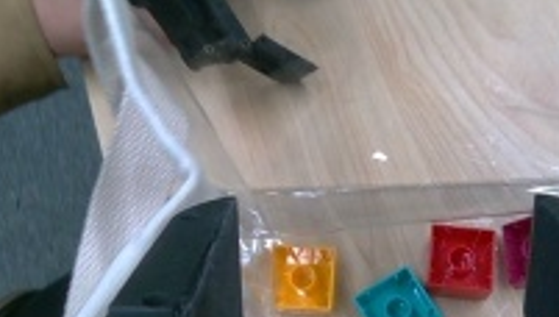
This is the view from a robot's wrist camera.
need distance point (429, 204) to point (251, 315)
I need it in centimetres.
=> Approx. 11.2 cm.
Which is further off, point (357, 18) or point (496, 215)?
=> Point (357, 18).
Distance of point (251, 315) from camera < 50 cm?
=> Yes.
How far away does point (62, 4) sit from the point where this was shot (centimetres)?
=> Approx. 36.0 cm.
